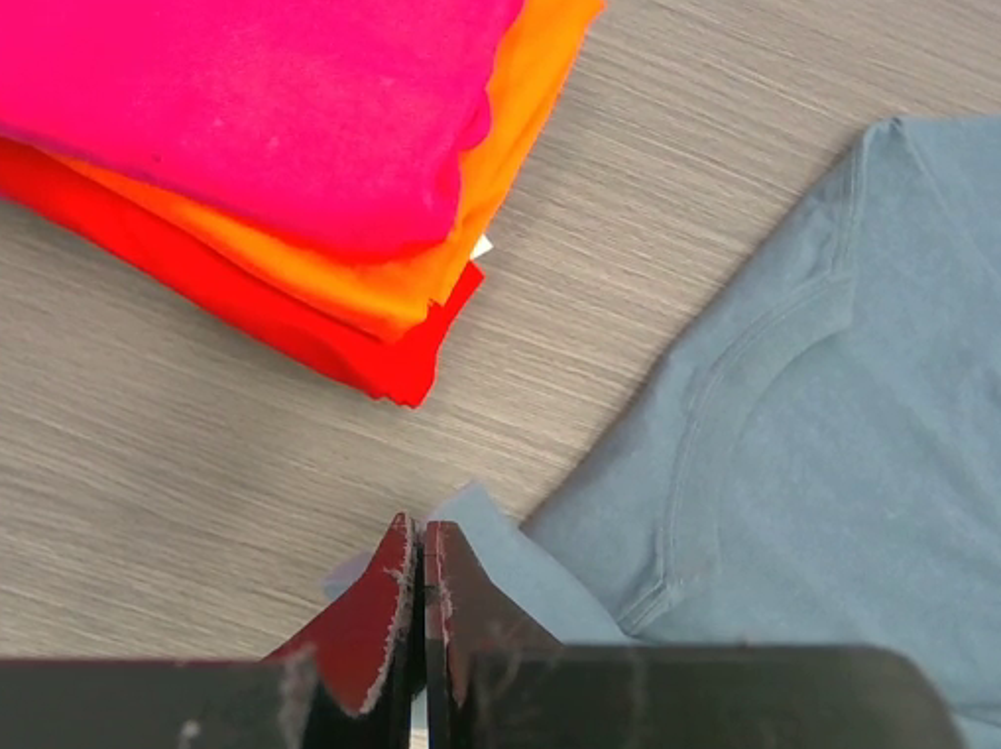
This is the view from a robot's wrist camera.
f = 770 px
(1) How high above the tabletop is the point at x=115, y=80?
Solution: ~134 millimeters.
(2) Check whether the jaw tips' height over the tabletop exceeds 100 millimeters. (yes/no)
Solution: Yes.
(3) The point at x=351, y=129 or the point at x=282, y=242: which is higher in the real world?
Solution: The point at x=351, y=129.
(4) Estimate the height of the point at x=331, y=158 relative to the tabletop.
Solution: ~129 millimeters.
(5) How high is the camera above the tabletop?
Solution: ~357 millimeters.
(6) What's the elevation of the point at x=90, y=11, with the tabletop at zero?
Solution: ~135 millimeters.
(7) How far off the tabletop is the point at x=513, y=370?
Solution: ~0 millimeters.
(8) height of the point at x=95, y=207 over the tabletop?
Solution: ~87 millimeters.
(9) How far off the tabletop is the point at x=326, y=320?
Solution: ~75 millimeters.
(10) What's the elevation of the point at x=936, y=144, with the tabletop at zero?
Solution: ~0 millimeters.
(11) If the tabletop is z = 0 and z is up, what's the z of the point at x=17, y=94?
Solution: ~135 millimeters.
